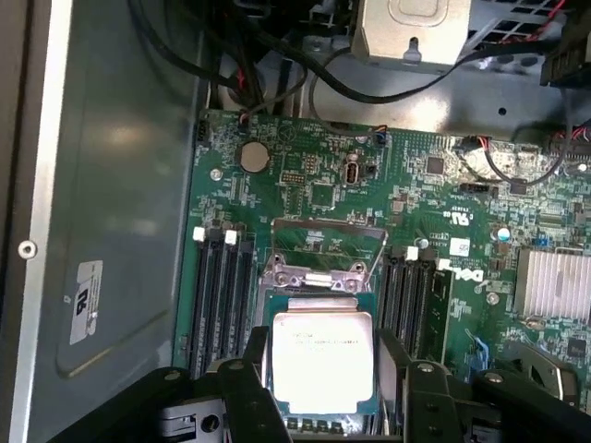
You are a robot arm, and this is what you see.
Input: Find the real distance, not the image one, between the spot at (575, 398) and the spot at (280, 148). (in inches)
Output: About 8.4 in apart.
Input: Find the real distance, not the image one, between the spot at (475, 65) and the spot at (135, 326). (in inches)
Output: About 11.0 in apart.
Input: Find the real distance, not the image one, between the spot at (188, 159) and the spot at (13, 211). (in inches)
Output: About 6.1 in apart.
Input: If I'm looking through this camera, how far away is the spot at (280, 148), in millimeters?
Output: Approximately 248 mm.
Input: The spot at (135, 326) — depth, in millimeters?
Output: About 187 mm from the camera.
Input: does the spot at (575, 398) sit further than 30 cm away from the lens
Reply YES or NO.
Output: NO
